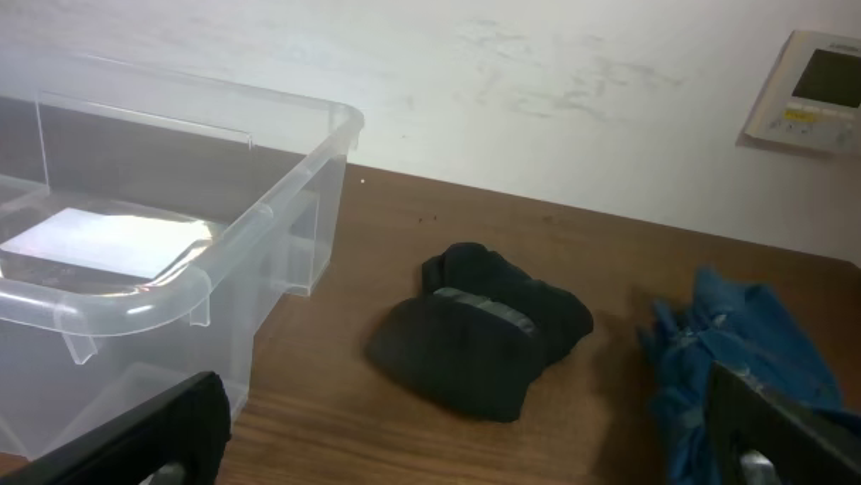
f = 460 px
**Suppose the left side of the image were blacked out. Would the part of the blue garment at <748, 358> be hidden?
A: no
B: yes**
A

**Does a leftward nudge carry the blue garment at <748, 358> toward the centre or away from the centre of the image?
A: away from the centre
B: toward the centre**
B

